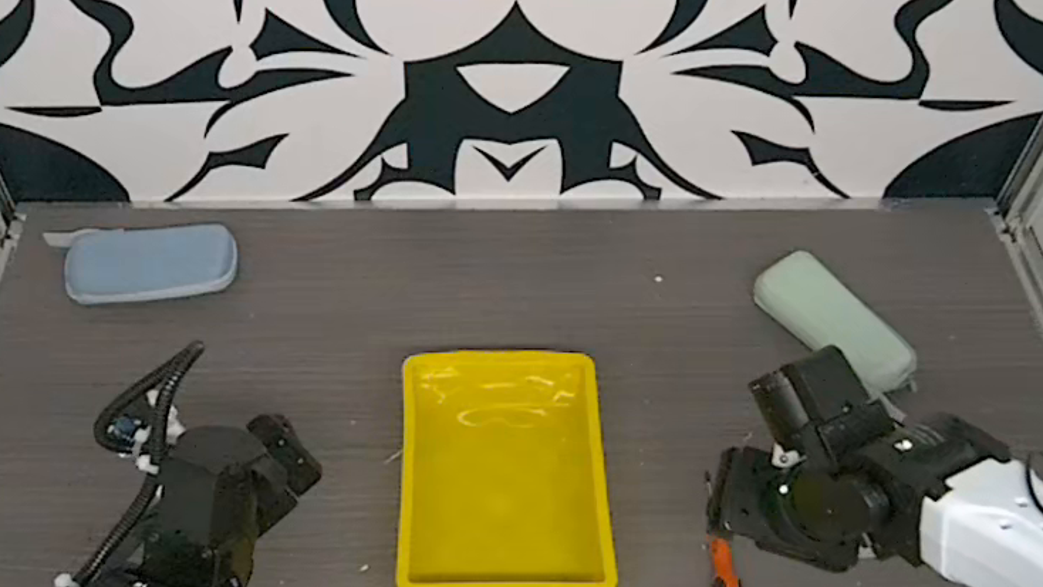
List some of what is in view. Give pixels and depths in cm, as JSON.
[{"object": "blue glasses case", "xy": [148, 262], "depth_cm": 114.6}, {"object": "yellow plastic bin", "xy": [505, 510], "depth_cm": 99.3}]
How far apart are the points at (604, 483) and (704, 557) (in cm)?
12.4
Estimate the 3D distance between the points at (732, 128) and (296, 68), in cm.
48.9
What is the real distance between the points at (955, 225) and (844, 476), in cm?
72.4
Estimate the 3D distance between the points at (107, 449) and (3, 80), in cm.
57.0
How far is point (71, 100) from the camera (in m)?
1.149
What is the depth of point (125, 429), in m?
0.760
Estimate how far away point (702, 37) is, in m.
1.116
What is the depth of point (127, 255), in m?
1.155
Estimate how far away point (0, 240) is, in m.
1.258
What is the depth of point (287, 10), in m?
1.099
